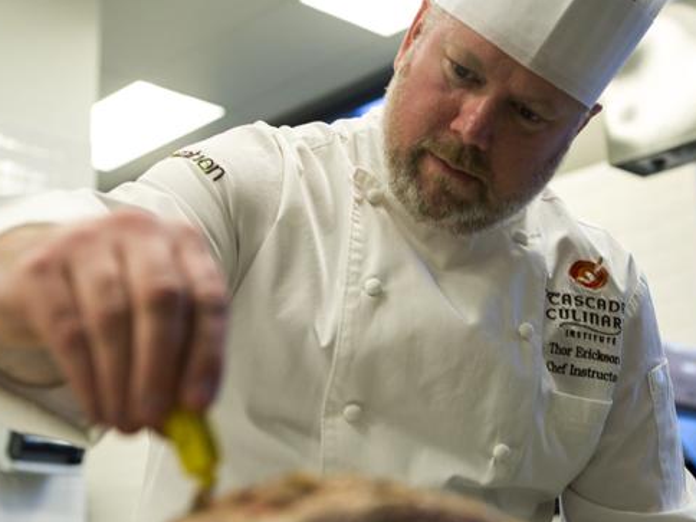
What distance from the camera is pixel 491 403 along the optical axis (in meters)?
1.44

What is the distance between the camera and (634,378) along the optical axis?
5.35 feet

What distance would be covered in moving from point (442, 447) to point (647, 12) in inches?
26.8

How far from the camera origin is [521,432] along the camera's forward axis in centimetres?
145

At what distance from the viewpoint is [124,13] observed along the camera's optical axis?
184 inches

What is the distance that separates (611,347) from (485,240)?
216mm

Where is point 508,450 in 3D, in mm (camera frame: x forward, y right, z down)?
(1435, 191, 227)

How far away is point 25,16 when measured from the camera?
3.98 meters

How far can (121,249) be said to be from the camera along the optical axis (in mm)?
685

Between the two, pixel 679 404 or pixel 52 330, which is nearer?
pixel 52 330

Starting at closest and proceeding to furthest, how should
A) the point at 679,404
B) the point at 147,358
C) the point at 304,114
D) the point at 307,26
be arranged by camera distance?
the point at 147,358 < the point at 679,404 < the point at 307,26 < the point at 304,114

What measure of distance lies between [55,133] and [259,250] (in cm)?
260

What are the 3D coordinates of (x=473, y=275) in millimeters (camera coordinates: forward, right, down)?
(1559, 163, 19)

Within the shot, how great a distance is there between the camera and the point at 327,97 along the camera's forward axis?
18.7ft

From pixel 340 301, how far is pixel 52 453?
8.02 ft

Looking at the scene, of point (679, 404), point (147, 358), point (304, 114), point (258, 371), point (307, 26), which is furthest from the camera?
point (304, 114)

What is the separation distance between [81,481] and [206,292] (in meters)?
3.35

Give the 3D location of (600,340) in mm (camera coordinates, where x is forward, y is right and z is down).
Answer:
(1567, 330, 103)

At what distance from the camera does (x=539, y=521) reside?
158cm

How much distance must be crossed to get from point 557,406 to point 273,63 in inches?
152

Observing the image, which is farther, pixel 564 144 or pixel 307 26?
pixel 307 26

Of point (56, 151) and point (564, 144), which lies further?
point (56, 151)

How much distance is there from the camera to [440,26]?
5.15 ft
